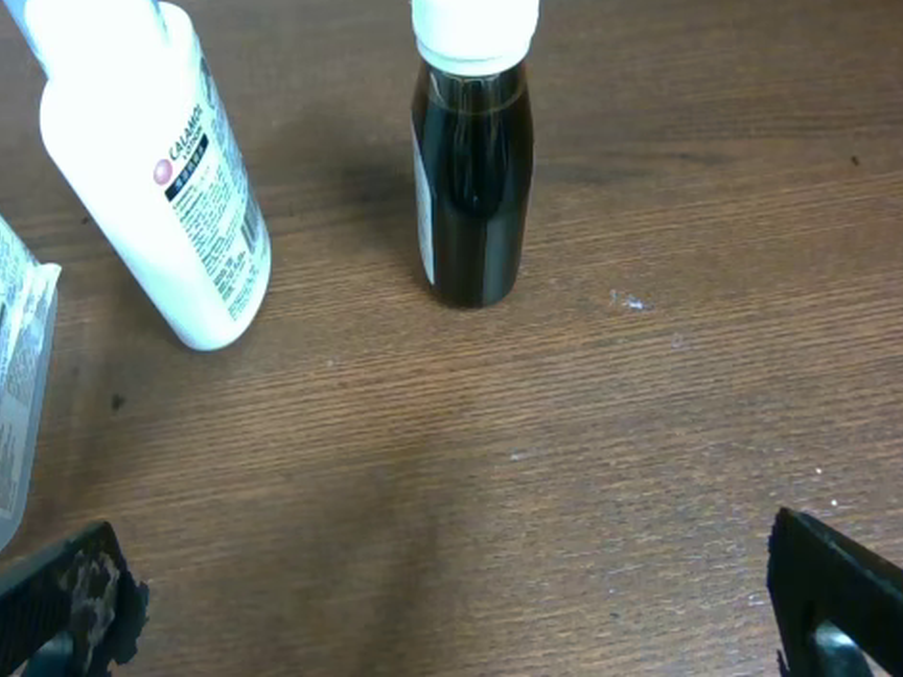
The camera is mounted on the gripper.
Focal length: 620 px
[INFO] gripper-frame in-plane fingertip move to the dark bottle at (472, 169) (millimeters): 14 to the right, 40 up
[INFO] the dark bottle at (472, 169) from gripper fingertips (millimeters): 110
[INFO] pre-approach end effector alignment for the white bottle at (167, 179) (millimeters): 64 to the left, 41 up
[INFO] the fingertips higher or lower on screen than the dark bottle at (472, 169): lower
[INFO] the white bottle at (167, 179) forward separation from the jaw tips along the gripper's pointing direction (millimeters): 86
